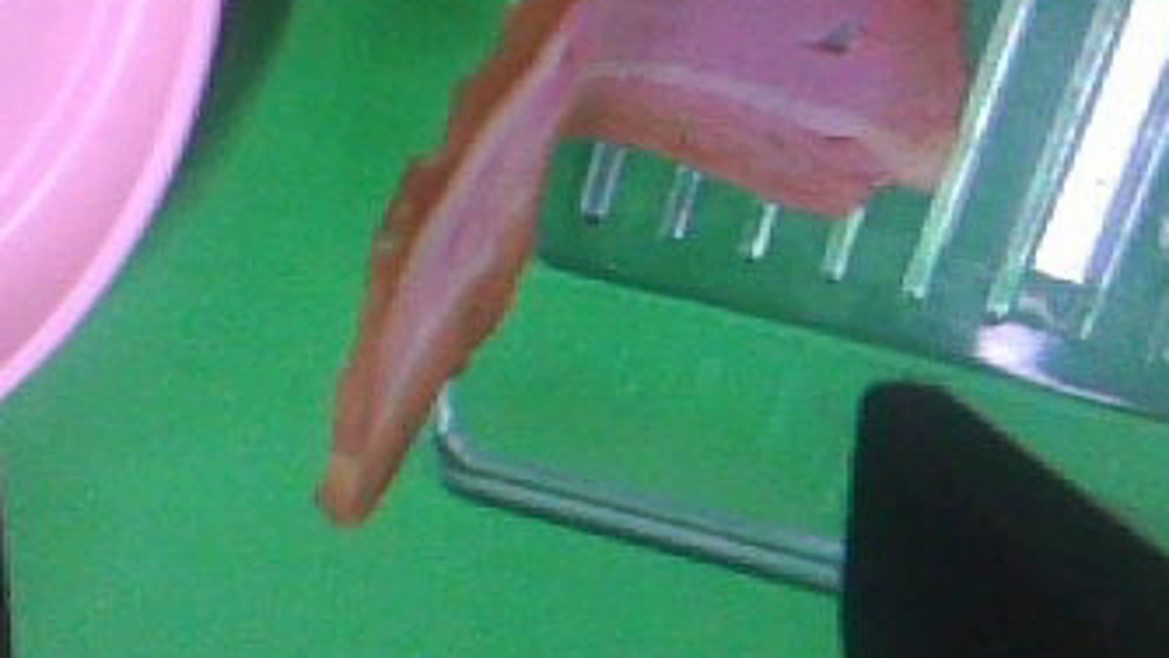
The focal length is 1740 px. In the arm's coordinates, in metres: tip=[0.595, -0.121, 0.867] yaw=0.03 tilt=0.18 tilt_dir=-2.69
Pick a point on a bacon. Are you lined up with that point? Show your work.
Bacon: at (673, 78)
Going straight down, the gripper lands at: (453, 265)
Offset right in the picture ≈ 0.020 m
Offset up in the picture ≈ -0.016 m, ignoring height (the point only appears above the landing spot because of the viewpoint)
Picture right, in the arm's axes = (cos(yaw), sin(yaw)) = (cos(0.03), sin(0.03)) = (1.000, 0.030)
Picture up, in the arm's axes = (-sin(yaw), cos(yaw)) = (-0.030, 1.000)
Move = offset right × picture right + offset up × picture up = 0.020 × (1.000, 0.030) + (-0.016) × (-0.030, 1.000) = (0.020, -0.015) m
Target = tip + move = (0.595, -0.121) + (0.020, -0.015) = (0.615, -0.136) m
Length of the move = √(0.020² + (-0.015)²) = 0.025 m
Lined up (within 0.02 m)? 0.025 ≥ 0.02, so no
